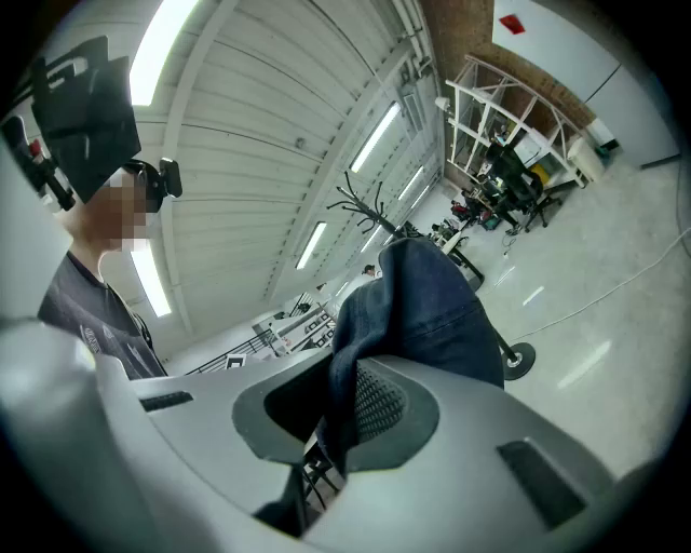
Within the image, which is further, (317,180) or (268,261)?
(268,261)

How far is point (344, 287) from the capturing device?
5.954 meters

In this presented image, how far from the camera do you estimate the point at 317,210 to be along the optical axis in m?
2.967

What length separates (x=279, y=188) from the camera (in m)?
2.024

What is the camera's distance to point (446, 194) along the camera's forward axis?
5134 mm

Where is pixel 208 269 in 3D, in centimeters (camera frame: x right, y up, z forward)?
(-198.4, 2.6, 201.9)

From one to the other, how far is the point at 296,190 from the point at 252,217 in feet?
2.513

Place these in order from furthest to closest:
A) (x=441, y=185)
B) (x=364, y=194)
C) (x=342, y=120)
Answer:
(x=441, y=185) > (x=364, y=194) > (x=342, y=120)

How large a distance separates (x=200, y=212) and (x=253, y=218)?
0.741 metres

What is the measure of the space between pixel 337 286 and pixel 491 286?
4838 mm

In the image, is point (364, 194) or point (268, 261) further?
point (364, 194)

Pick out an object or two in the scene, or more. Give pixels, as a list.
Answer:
- coat rack (368, 206)

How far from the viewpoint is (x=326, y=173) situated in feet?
7.168

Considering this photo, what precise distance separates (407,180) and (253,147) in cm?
485.7

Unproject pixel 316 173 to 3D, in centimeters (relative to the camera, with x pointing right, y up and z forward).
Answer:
(-39.7, 149.4, 225.6)

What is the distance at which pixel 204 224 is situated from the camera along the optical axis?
154.5 centimetres

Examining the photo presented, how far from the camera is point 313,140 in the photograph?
1.785m

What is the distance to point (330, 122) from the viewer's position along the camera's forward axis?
170.3cm
